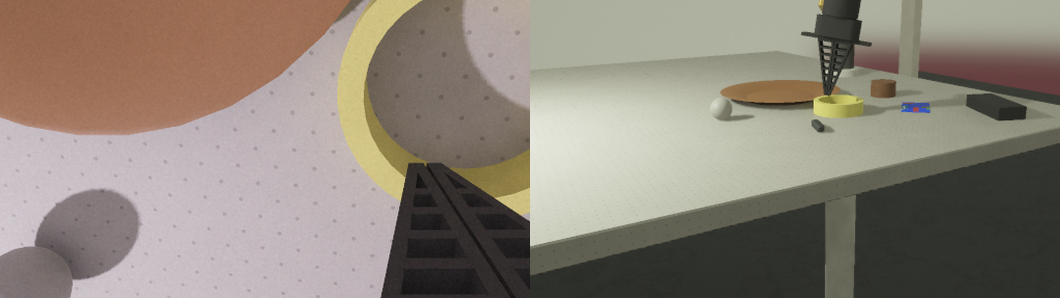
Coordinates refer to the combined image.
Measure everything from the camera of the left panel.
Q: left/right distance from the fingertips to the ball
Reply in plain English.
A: 0.160 m to the left or so.
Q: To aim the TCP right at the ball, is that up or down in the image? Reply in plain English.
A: Shift down.
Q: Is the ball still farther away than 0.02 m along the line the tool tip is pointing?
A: yep
